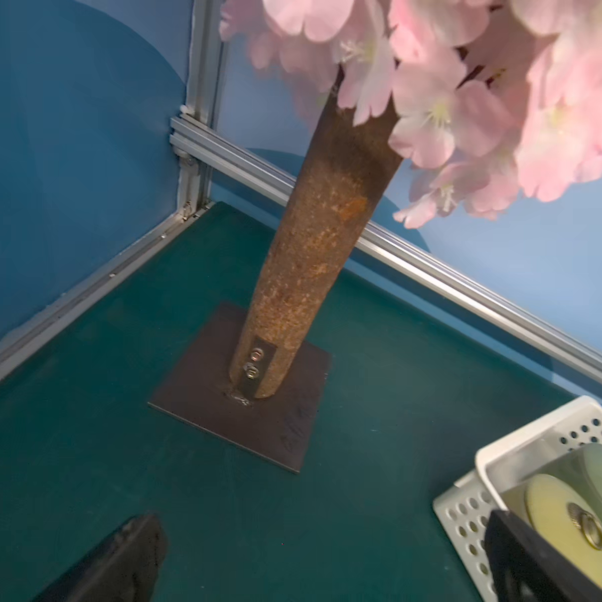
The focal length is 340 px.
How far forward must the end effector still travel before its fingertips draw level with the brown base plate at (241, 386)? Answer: 18.3 cm.
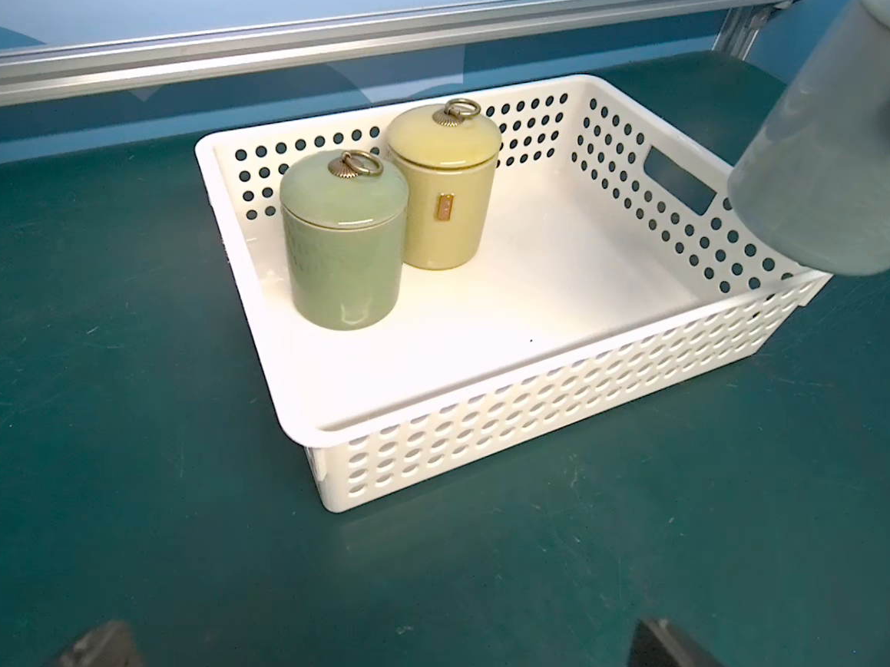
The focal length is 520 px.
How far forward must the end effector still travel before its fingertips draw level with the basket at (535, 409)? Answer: 16.3 cm.
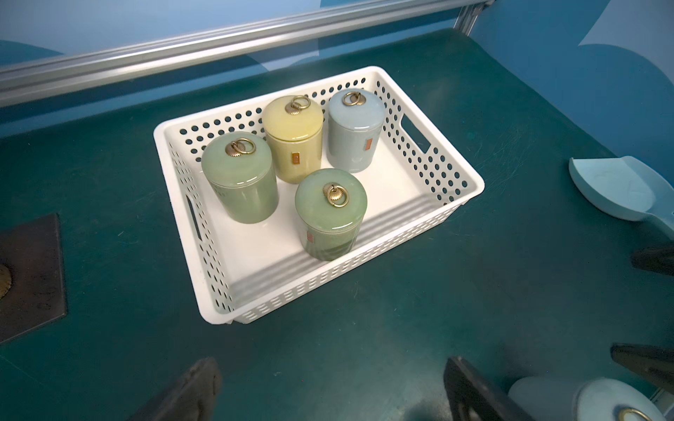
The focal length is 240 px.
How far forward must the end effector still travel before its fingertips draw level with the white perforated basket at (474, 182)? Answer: 21.9 cm.
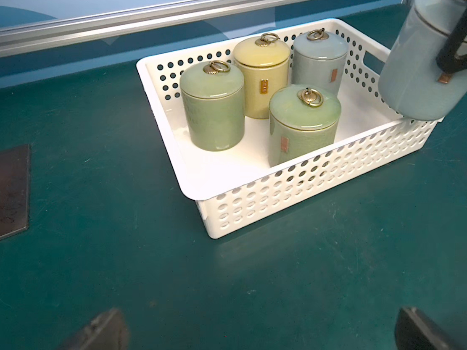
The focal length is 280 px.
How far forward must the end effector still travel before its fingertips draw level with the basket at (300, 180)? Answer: 18.5 cm.
